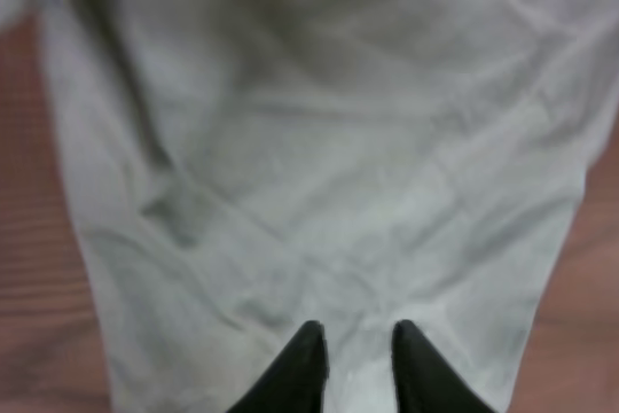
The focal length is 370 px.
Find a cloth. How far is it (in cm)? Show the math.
Pixel: (329, 150)
Edges: (69, 206), (577, 206)
Size in pixels = 577 - 69 = 508 px
Actual size ≈ 28.5 cm
Depth = focal length * actual size / size in pixels = 370 * 28.5 / 508 = 20.8 cm
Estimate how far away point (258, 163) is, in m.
0.191
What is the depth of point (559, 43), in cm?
20.1
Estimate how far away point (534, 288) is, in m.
0.250
